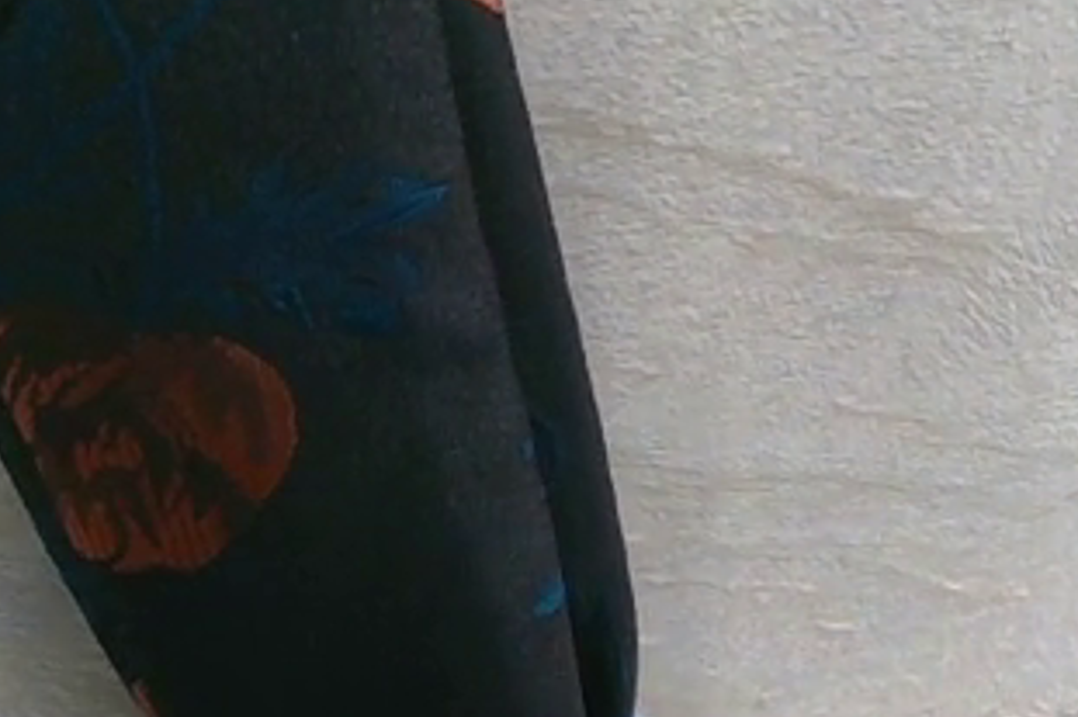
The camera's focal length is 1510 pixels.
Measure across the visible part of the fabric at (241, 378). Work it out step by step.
True size ≈ 4.2 cm
Edges: (16, 479), (554, 239)
Size in pixels = √((554 - 16)² + (479 - 239)²) = 589 px
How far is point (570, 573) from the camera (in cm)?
12.4
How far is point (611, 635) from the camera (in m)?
0.132
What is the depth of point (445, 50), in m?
0.096
